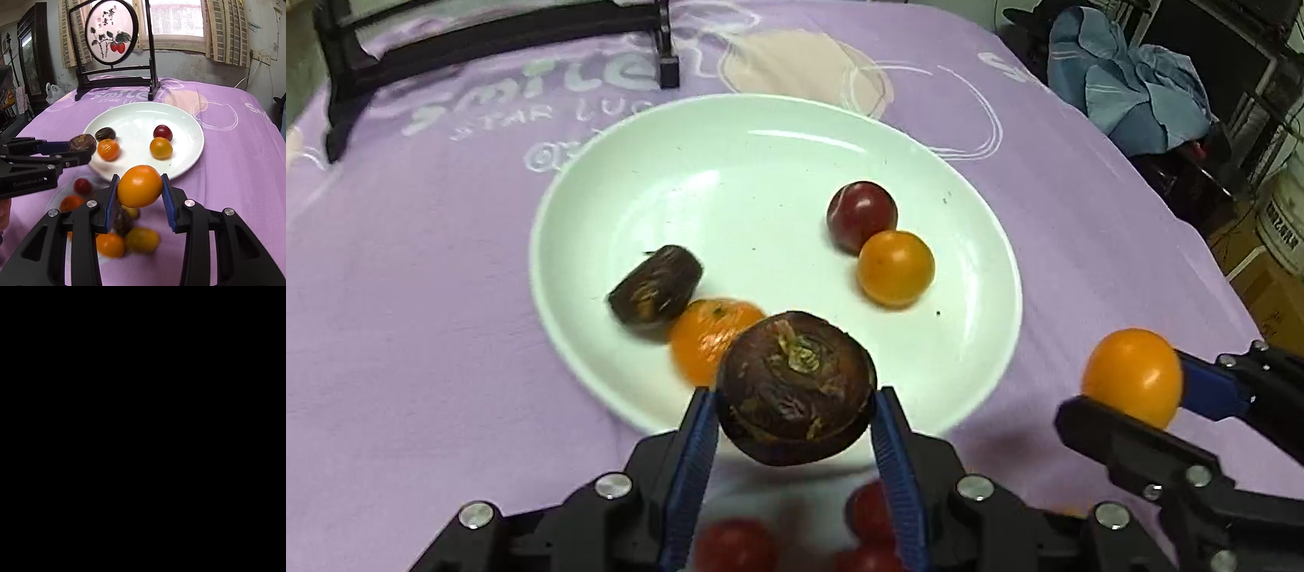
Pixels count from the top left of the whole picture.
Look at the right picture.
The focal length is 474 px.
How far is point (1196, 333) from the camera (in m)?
0.266
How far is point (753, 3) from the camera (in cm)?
48.8
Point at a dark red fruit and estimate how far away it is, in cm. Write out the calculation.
Position in the image: (862, 205)
Edge pixels: (829, 235), (888, 193)
Size in the image = sqrt((888 - 829)^2 + (235 - 193)^2) = 72 px
True size: about 3.9 cm
Depth = focal length * true size / size in the image = 474 * 3.9 / 72 = 25.7 cm
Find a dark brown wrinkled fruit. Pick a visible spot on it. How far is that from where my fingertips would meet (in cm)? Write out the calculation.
Where the fingertips would meet: pixel (791, 401), depth: about 13.1 cm
Dark brown wrinkled fruit: pixel (797, 398), depth: about 10.7 cm
Forward = object depth - fingertip depth = 10.7 - 13.1 = -2.4 cm
Right of the fingertips: about 0.2 cm
Down from the fingertips: about -0.7 cm
Total distance = sqrt(forward^2 + right^2 + down^2) = sqrt((-2.4)^2 + 0.2^2 + (-0.7)^2) = 2.5 cm
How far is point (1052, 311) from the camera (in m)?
0.261
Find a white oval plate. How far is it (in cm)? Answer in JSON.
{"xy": [716, 159], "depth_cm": 29.7}
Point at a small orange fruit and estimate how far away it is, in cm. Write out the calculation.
Position in the image: (897, 268)
Edge pixels: (856, 265), (935, 275)
Size in the image = sqrt((935 - 856)^2 + (275 - 265)^2) = 80 px
True size: about 4.1 cm
Depth = focal length * true size / size in the image = 474 * 4.1 / 80 = 24.3 cm
